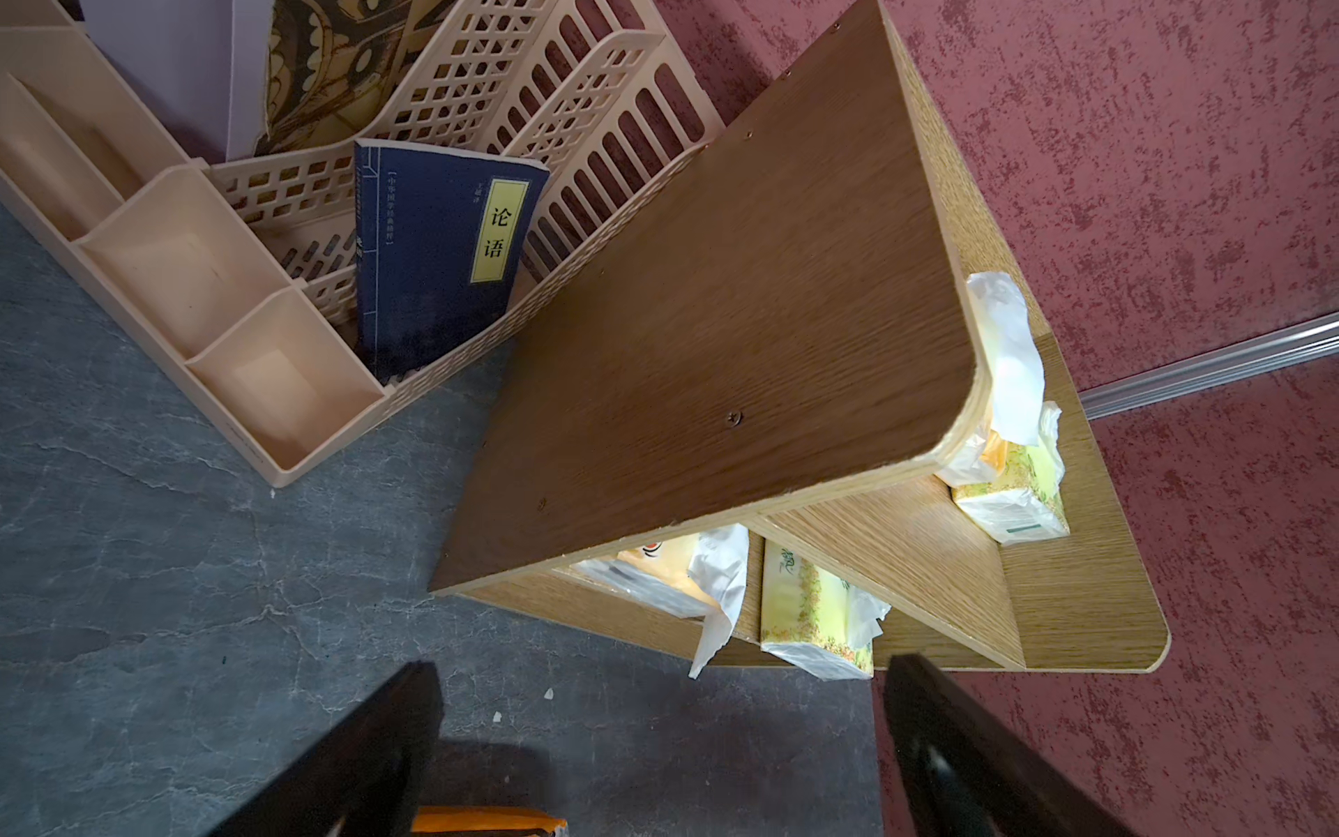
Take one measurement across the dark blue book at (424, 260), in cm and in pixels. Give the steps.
Physical size ≈ 12.4 cm
Opposite edges: (360, 260), (518, 260)
Size in pixels = 518 - 360 = 158 px
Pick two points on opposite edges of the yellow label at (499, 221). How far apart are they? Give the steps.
Physical size ≈ 8.8 cm
Opposite edges: (483, 283), (511, 180)
Size in pixels = √((511 - 483)² + (283 - 180)²) = 107 px
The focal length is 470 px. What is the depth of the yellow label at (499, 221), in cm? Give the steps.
Depth = focal length × physical size / size in pixels = 470 × 8.8 / 107 = 38.7 cm
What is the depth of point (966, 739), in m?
0.07
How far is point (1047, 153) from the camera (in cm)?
48.8
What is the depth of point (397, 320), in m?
0.37
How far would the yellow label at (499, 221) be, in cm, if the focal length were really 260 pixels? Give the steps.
Depth = focal length × physical size / size in pixels = 260 × 8.8 / 107 = 21.4 cm
